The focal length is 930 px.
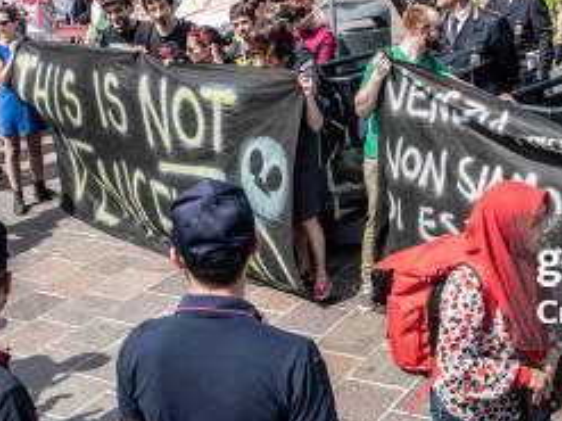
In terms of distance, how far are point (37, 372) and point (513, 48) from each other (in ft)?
13.0

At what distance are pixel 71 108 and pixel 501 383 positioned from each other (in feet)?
17.5

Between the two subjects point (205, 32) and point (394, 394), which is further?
point (205, 32)

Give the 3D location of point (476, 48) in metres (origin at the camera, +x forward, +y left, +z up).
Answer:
(6.69, -1.45, 1.19)

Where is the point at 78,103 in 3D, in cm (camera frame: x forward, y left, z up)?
(752, 159, 86)

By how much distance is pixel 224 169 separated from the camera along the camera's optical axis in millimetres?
6344

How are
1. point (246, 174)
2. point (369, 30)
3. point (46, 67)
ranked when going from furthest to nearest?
1. point (369, 30)
2. point (46, 67)
3. point (246, 174)

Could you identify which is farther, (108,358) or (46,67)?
(46,67)

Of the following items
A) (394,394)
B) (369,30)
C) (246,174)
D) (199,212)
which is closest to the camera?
(199,212)

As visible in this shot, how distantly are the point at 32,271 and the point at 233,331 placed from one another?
513 cm

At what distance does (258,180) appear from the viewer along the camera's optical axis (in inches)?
242

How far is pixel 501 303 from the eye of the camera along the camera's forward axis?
9.74 feet

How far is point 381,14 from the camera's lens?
10719 millimetres

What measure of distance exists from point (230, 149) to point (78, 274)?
1671 millimetres

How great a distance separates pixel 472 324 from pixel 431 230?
250cm

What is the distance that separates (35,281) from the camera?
23.2ft

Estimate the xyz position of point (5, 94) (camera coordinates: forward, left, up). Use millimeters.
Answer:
(8305, 2369, 1020)

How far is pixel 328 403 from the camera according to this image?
241 cm

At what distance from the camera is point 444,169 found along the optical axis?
207 inches

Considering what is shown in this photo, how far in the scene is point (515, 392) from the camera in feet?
10.1

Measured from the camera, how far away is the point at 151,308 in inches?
252

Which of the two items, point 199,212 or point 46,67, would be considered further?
point 46,67

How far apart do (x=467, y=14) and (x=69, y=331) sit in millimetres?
3732
